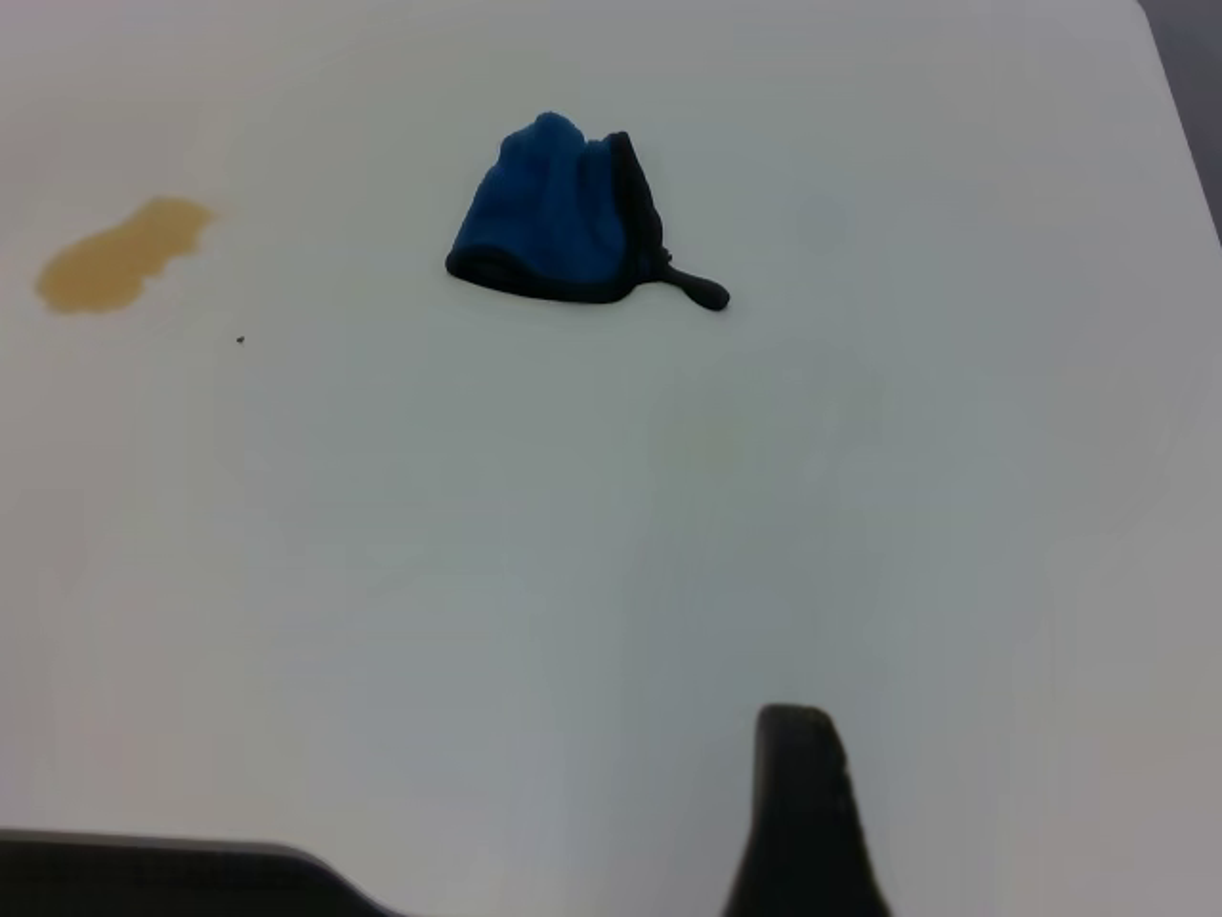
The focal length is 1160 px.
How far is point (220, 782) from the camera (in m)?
0.470
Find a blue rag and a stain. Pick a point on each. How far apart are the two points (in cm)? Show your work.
Blue rag: at (562, 224), depth ≈ 62.0 cm
Stain: at (100, 276), depth ≈ 60.8 cm
Difference in the image plane ≈ 24.1 cm
Depth difference = 62.0 - 60.8 = 1.2 cm
Straight-line distance = √(difference in the image plane² + depth difference²) = √(24.1² + 1.2²) = 24.1 cm
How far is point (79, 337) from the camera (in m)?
0.586
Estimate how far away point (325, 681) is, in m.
0.494
